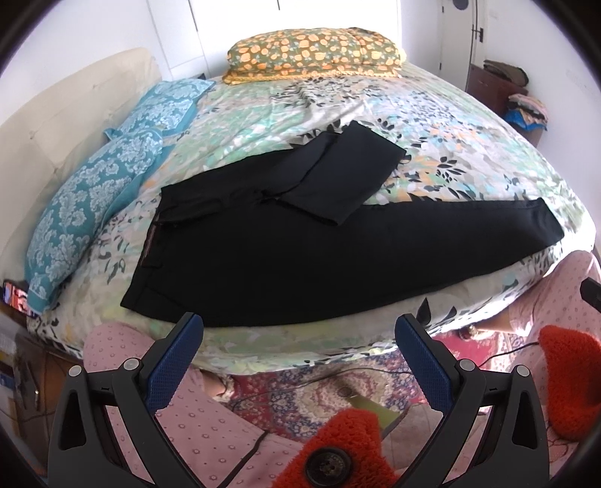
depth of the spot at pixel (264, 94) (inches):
36.0
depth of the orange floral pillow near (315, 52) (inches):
32.8
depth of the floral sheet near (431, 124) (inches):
23.0
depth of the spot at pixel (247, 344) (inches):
11.8
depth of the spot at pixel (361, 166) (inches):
17.7
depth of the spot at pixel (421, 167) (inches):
18.4
